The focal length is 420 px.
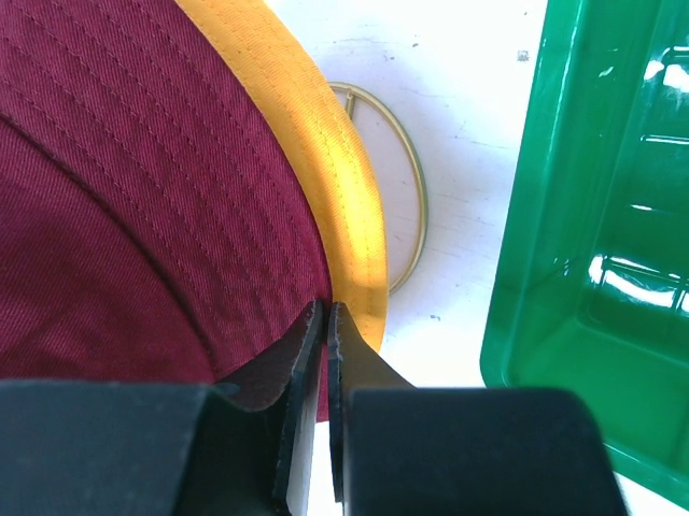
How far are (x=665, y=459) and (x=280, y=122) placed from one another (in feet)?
0.527

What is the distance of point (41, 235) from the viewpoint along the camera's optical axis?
16.7 centimetres

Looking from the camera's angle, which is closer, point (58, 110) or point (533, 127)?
point (533, 127)

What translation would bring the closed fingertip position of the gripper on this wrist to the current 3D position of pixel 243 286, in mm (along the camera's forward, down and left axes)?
(16, -8, 33)

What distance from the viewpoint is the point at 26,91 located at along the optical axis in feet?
0.474

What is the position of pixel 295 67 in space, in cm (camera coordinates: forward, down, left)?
(13.1, -6.1, 1.5)

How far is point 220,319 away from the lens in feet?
0.578

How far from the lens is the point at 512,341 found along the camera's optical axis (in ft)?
0.489

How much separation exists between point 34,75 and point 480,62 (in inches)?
6.90

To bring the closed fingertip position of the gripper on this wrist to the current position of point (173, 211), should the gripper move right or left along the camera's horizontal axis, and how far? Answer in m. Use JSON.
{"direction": "left", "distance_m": 0.057}

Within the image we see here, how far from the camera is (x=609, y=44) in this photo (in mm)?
126

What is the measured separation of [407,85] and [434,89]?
0.055 ft

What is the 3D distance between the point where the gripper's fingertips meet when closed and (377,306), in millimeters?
18

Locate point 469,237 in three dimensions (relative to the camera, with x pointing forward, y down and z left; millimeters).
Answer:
(218, -14, -65)

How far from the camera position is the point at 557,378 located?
0.162 meters

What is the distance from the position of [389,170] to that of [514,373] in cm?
13.3

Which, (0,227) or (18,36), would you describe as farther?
(0,227)

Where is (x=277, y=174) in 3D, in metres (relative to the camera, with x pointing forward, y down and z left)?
(0.142, -0.030, 0.023)

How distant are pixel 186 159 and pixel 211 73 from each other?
3.1 centimetres

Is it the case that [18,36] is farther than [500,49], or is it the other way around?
[500,49]

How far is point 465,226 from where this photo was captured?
0.218 metres

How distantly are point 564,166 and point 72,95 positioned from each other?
164mm

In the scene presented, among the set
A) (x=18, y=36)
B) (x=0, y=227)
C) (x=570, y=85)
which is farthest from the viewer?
(x=0, y=227)

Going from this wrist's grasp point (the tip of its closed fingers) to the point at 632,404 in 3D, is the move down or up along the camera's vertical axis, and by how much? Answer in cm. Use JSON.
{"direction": "down", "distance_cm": 3.4}

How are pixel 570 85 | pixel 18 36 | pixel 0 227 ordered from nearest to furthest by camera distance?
pixel 570 85 < pixel 18 36 < pixel 0 227

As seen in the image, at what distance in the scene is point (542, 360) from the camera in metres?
0.167

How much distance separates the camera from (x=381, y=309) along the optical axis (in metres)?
0.154
